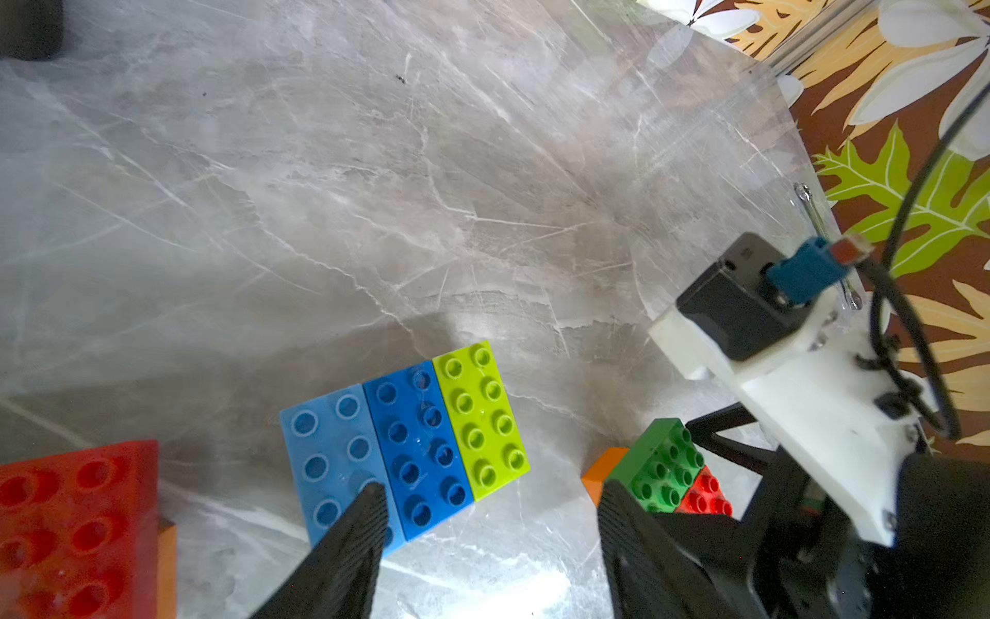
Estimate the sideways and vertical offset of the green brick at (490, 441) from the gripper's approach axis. It's 0.1 centimetres left and 4.1 centimetres down in the gripper's frame.
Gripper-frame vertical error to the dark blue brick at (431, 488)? Go 4.4 centimetres down.
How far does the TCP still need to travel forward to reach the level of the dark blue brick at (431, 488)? 3.7 centimetres or so.
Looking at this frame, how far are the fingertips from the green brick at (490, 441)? Estimated at 7.1 centimetres.
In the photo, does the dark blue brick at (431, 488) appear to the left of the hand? Yes.
